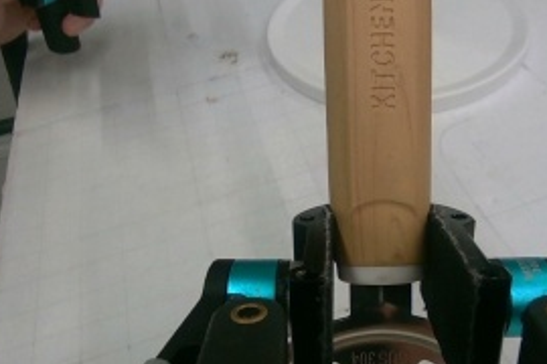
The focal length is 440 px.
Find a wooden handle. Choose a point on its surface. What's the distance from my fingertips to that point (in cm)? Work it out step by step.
Where the fingertips would meet: pixel (368, 251), depth: about 11.2 cm
Wooden handle: pixel (377, 13), depth: about 9.2 cm
Forward = object depth - fingertip depth = 9.2 - 11.2 = -2.0 cm
Right of the fingertips: about 0.0 cm
Down from the fingertips: about -5.1 cm
Distance = sqrt(forward^2 + right^2 + down^2) = sqrt((-2.0)^2 + 0.0^2 + (-5.1)^2) = 5.5 cm
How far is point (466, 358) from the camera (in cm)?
7.5
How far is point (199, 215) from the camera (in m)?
0.262
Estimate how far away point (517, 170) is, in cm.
26.5
